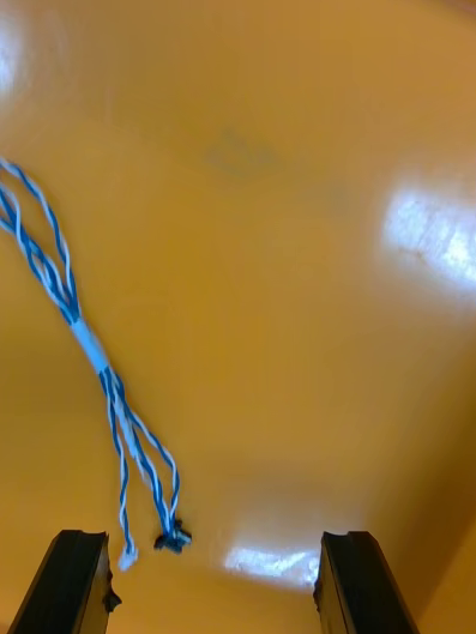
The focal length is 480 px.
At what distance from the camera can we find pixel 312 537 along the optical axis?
0.194 meters

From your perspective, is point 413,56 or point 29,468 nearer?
point 413,56

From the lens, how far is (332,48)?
0.486 ft

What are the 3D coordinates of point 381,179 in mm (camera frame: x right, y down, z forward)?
(48, -46, 160)

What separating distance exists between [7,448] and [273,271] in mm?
116

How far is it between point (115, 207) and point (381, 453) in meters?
0.136

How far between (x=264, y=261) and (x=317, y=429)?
6.8 cm

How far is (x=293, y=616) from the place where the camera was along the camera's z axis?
204 millimetres

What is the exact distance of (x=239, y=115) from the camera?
5.89 inches

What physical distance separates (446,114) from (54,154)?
12.7 centimetres

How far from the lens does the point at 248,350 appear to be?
17.0cm

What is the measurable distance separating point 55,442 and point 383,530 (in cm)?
13.6

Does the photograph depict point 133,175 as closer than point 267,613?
Yes

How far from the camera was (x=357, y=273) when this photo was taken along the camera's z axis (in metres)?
0.167

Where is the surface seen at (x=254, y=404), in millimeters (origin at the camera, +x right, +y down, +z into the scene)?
(6, 32, 176)

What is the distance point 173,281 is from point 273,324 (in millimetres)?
39

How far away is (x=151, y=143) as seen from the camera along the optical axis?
0.487 ft

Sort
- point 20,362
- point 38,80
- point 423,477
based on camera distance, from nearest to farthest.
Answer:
point 38,80 → point 20,362 → point 423,477

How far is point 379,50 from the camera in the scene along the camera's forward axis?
0.150 metres

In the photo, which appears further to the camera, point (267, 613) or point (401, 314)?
point (267, 613)

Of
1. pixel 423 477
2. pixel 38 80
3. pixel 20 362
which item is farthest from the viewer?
pixel 423 477

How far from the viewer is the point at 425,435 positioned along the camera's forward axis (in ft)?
0.616

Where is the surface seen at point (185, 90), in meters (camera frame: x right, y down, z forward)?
(-0.016, -0.070, 0.146)
